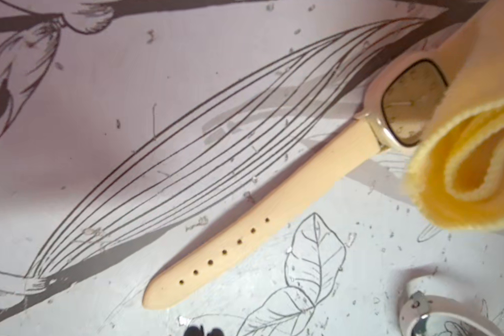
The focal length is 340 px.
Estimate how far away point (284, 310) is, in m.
0.153
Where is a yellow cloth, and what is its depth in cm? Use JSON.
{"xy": [492, 157], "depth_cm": 9.5}
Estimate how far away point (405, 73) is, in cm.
13.3
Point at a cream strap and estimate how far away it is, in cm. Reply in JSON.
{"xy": [354, 145], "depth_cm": 13.9}
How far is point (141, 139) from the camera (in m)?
0.125
